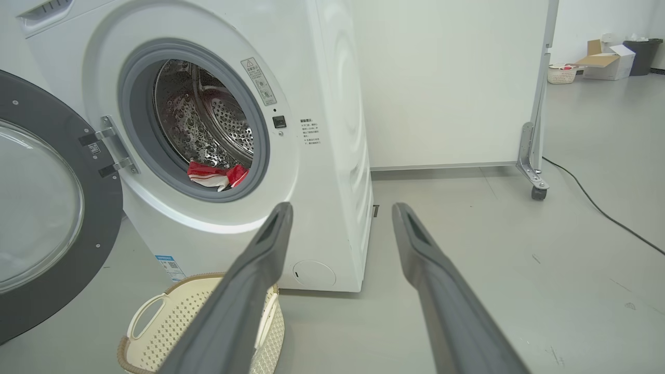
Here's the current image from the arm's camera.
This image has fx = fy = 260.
the white washing machine at column 333, row 156 camera range (inches): 16.9
closest between the cream basket at column 174, row 320 and the caster at column 538, row 192: cream basket
distance from camera to pixel column 201, row 199 (inches): 22.2
distance between the cream basket at column 174, row 320 and pixel column 220, row 303 (inches): 24.8
depth at pixel column 220, row 303 (inches): 2.4
